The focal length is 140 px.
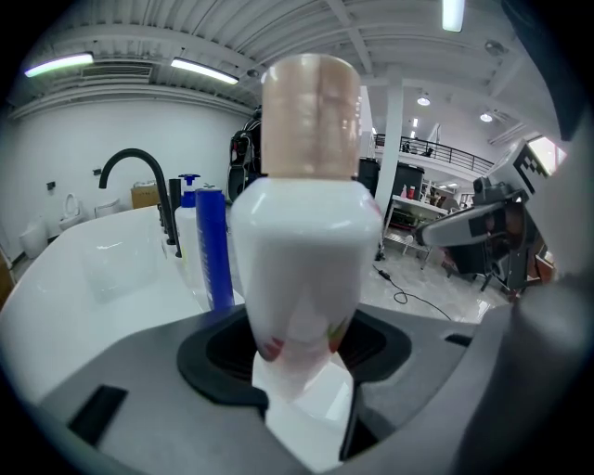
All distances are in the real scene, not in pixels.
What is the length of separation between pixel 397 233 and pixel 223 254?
2436 mm

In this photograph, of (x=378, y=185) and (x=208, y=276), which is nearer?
(x=208, y=276)

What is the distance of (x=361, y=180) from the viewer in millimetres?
2215

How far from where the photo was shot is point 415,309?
34.88 inches

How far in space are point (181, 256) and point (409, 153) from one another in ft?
31.043

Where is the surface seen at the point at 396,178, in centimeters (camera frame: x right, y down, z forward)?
(155.9, -90.3, 185.6)

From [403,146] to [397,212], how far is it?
7358 mm

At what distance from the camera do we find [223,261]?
15.2cm

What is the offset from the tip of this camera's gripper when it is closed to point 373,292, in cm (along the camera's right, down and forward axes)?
(63.1, 43.1, 94.4)

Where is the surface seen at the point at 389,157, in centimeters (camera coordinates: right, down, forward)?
(131.7, -113.4, 165.7)

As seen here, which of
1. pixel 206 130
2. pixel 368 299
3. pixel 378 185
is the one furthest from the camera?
pixel 206 130

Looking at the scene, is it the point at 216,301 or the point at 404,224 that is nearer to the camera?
the point at 216,301

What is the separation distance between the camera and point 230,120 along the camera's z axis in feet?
9.472

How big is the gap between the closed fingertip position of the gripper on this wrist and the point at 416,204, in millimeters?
1983

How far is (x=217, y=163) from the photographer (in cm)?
311.6

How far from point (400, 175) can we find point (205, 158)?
4.106 m

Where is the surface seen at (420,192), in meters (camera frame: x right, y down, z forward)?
(1.870, -0.658, 1.680)

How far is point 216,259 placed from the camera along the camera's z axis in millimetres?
147

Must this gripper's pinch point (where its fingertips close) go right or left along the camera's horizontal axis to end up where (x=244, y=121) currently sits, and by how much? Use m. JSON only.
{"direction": "left", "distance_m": 1.533}

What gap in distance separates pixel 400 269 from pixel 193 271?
1920 millimetres

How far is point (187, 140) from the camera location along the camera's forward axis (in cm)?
230.4

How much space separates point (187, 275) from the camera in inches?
10.42

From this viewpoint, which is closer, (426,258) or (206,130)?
(426,258)

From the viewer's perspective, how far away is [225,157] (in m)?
3.232

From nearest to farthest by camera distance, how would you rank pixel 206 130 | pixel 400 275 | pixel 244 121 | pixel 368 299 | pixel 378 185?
pixel 368 299 < pixel 400 275 < pixel 378 185 < pixel 206 130 < pixel 244 121

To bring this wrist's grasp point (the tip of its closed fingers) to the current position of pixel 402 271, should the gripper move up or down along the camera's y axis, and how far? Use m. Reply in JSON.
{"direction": "down", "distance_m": 0.373}

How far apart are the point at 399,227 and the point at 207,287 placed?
8.456ft
